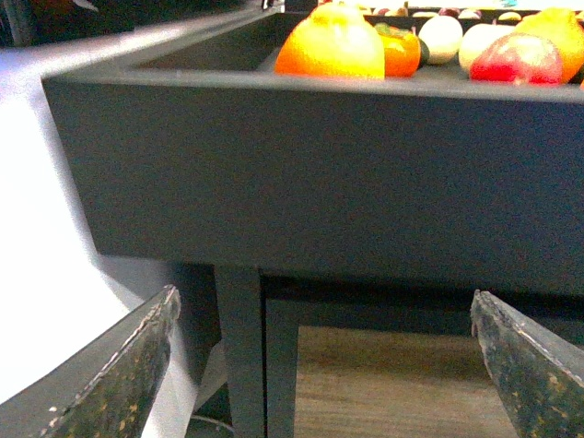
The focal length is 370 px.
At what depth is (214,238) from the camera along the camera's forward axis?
20.9 cm

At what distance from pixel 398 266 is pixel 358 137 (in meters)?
0.080

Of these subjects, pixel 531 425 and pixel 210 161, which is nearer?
pixel 531 425

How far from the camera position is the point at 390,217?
0.195 metres

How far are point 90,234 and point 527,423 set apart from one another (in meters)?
0.239

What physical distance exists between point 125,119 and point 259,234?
3.49 inches

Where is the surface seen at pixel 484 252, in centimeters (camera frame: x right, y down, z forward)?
(10.6, 1.8, 20.2)

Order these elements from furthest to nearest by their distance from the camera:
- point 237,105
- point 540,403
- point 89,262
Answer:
point 89,262 → point 237,105 → point 540,403

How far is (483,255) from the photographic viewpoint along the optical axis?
20.3 centimetres

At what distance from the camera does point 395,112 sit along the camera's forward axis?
0.552 ft

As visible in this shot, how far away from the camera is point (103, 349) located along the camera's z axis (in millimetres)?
72

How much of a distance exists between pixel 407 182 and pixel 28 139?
7.62 inches

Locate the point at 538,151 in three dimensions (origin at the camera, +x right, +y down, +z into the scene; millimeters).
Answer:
(116, -32, 172)

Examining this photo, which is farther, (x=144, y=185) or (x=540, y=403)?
(x=144, y=185)

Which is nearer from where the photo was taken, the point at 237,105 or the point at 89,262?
the point at 237,105

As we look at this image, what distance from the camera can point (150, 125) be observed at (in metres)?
0.177

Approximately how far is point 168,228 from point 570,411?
0.616ft

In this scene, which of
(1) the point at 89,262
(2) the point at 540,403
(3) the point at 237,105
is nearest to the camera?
(2) the point at 540,403

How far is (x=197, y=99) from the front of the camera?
170 mm

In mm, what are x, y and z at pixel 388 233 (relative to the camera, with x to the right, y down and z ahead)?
(53, 8, 200)

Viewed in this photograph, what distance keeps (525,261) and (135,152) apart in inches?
8.56

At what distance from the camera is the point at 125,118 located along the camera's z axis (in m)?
0.176

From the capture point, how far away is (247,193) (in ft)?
0.633
